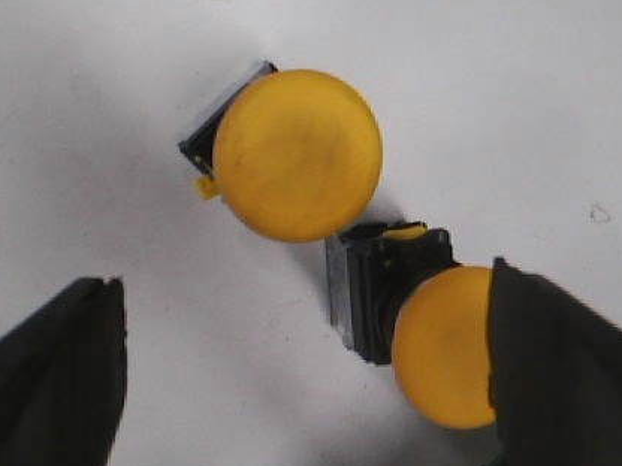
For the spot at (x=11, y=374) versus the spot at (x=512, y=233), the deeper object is the spot at (x=512, y=233).
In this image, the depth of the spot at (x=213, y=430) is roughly 9.6 in.
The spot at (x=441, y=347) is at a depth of 6.9 in.
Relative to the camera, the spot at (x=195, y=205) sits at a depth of 9.0 in.
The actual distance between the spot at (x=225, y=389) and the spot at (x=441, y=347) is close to 3.6 in.
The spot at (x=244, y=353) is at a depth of 9.5 in.
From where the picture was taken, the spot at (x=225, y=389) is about 9.5 in away.
